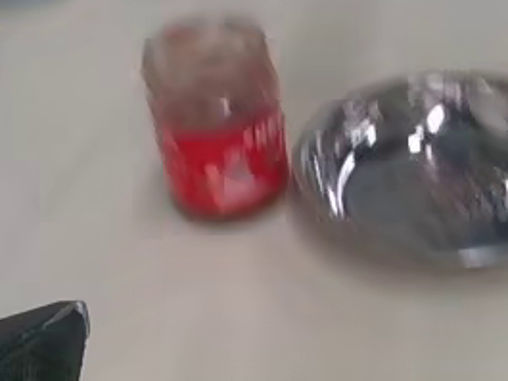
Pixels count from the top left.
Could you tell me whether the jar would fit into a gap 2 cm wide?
no
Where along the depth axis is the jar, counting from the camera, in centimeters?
roughly 33.1 cm
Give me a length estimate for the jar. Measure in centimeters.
roughly 9.1 cm
